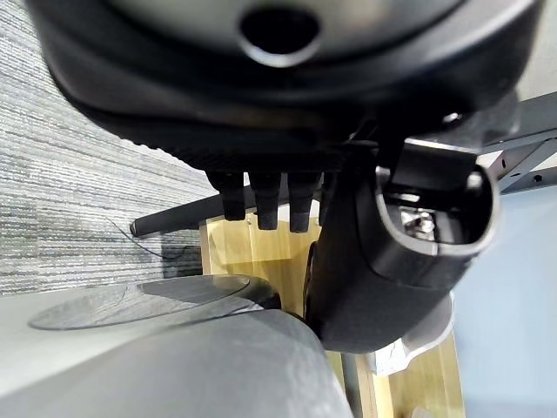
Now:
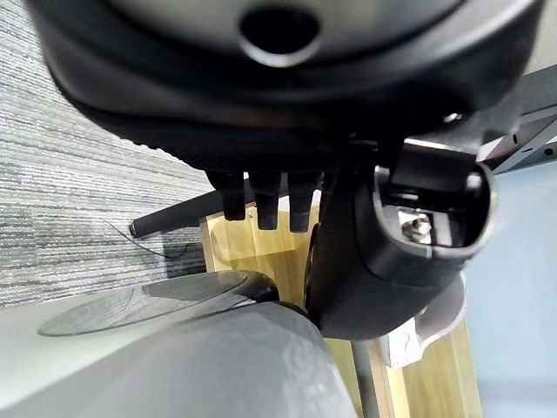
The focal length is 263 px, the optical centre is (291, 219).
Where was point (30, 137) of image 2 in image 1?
[42, 133]
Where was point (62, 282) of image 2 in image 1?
[60, 275]
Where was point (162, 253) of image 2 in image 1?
[160, 254]
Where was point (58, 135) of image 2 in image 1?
[69, 133]
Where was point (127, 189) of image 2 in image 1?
[131, 189]
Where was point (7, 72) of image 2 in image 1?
[26, 71]
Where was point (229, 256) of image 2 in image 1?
[226, 261]
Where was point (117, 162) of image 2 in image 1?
[123, 163]
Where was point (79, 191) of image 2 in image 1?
[84, 187]
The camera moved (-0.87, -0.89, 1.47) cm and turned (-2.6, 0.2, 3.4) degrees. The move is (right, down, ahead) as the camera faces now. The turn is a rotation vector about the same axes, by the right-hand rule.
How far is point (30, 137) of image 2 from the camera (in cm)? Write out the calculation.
Same point in image 1: (42, 133)
Lens distortion: small
With the camera's turn undone = (42, 133) rotated by (2.6, -0.2, -3.4) degrees = (31, 135)
Parallax in y = 135 − 137 = -2 px, too small to triangulate
Depth ≈ 54.6 cm
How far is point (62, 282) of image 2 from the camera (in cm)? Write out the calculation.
Same point in image 1: (60, 275)
Lens distortion: small
With the camera's turn undone = (60, 275) rotated by (2.6, -0.2, -3.4) degrees = (64, 276)
Parallax in y = 276 − 282 = -6 px, too small to triangulate
Depth ≈ 56.0 cm
